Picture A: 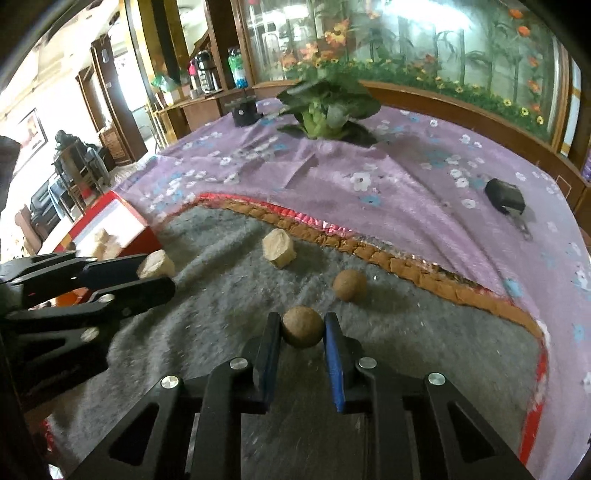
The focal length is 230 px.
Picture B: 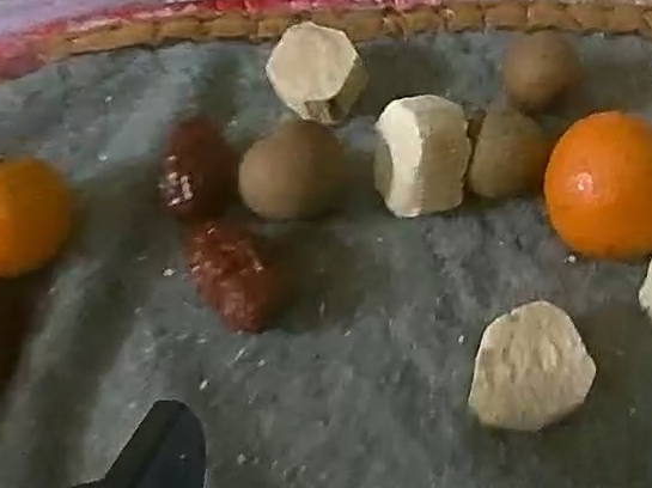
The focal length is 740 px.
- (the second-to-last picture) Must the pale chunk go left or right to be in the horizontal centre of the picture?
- right
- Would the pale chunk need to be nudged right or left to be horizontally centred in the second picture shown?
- left
